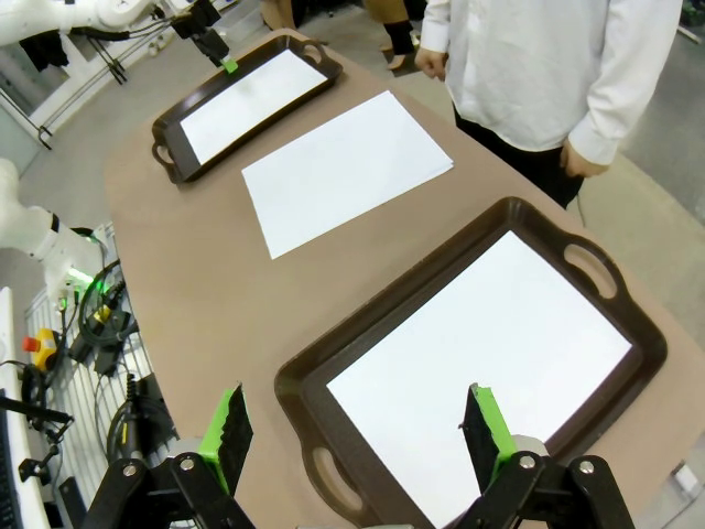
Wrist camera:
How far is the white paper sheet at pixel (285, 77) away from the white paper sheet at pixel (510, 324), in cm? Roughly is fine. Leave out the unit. 66
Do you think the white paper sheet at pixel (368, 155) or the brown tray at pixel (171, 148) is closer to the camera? white paper sheet
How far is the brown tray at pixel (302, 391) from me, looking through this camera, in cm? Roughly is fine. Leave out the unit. 46
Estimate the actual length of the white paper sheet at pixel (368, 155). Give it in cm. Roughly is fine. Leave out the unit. 30
